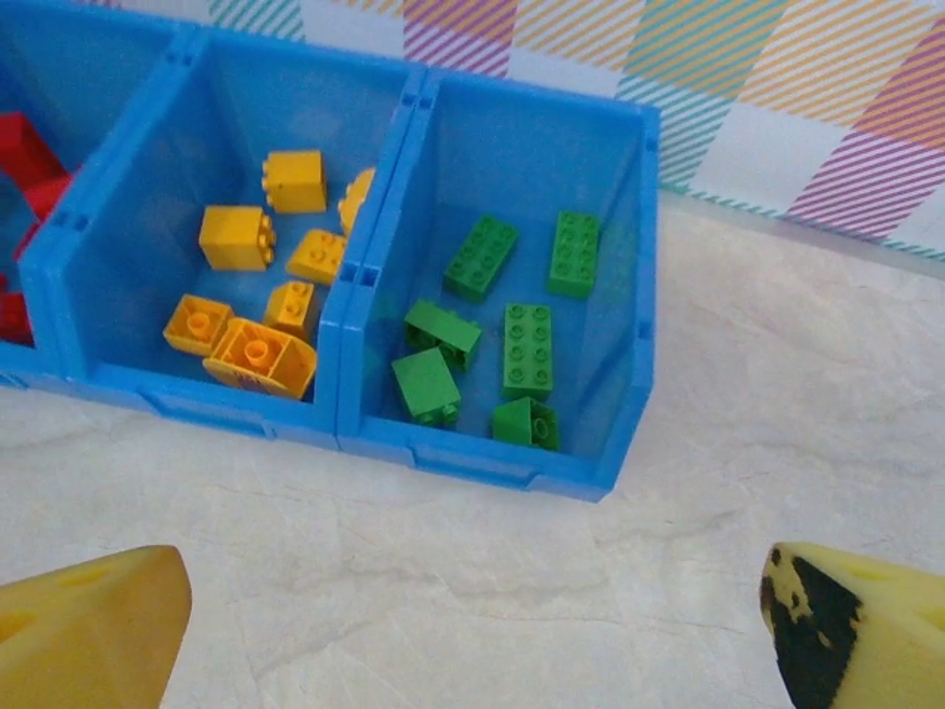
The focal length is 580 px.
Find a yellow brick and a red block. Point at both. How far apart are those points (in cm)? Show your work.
Yellow brick: at (293, 173), depth ≈ 42.3 cm
Red block: at (27, 158), depth ≈ 38.6 cm
Gap across the image ≈ 16.8 cm
Depth gap = 42.3 - 38.6 = 3.7 cm
Straight-line distance = sqrt(gap across the image^2 + depth gap^2) = sqrt(16.8^2 + 3.7^2) = 17.2 cm
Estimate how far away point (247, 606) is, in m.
0.319
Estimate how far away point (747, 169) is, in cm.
48.0
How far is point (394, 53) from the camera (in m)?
0.479
